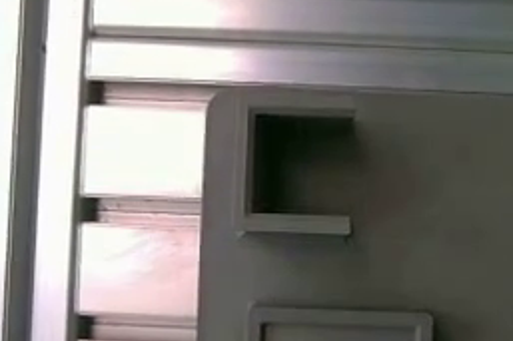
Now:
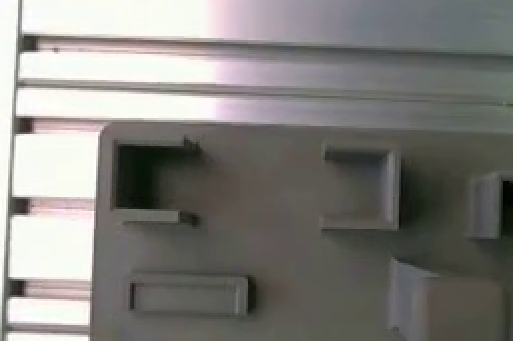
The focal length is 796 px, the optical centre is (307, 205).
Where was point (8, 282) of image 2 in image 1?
[74, 316]
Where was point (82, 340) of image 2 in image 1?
out of view
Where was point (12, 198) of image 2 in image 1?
[80, 196]
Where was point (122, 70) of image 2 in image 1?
[236, 15]
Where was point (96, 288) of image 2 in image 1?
[203, 325]
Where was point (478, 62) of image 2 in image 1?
out of view
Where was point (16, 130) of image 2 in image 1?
[84, 101]
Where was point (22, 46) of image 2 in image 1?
out of view
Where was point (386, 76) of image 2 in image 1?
out of view
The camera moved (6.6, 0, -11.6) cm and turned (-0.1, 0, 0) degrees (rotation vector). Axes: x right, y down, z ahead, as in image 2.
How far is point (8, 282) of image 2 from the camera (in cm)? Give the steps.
Same point in image 1: (74, 316)
Lens distortion: small
Without the rotation = (74, 316) rotated by (0.1, 0, 0) degrees = (74, 315)
Shift in x = 74 - 8 = 66 px
Pixels from centre = 74 - 307 = -233 px
Depth = (focal length × move right - pixels from centre × move ahead) / shift = (796 × 6.6 - (-233) × (-11.6)) / 66 = (5253.6 - 2702.8) / 66 = 2550.8 / 66 = 38.6 cm
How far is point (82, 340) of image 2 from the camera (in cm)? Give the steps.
Same point in image 1: out of view, so can't triangulate
Estimated depth ≈ 38.3 cm
